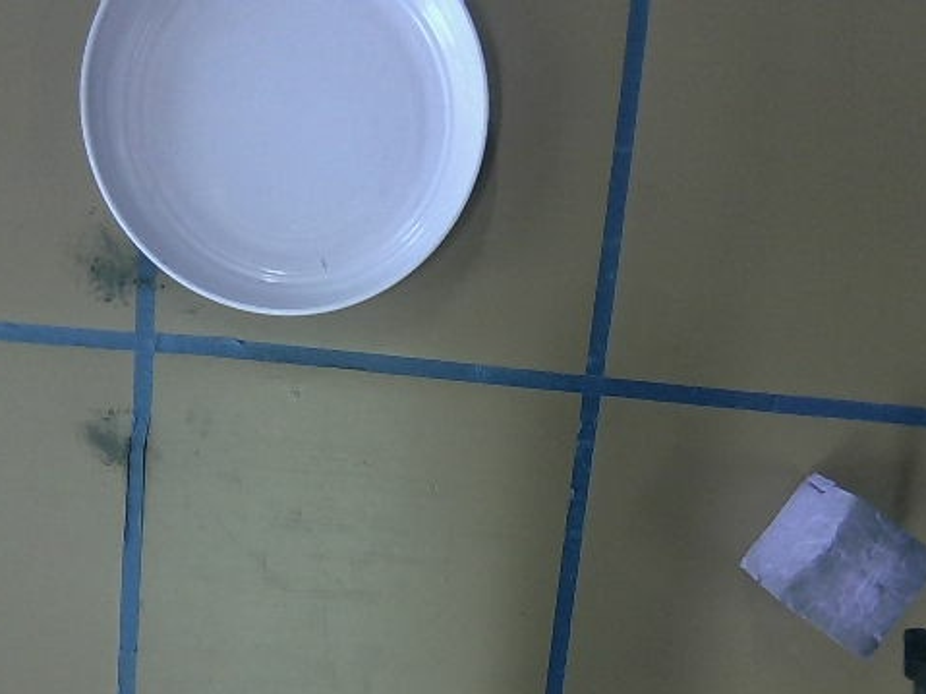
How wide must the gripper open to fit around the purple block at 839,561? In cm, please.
Around 8 cm, I'd say.
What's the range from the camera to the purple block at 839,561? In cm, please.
The purple block at 839,561 sits about 43 cm away.
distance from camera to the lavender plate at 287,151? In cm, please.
Depth: 46 cm.
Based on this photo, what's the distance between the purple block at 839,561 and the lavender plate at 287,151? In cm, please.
My estimate is 34 cm.
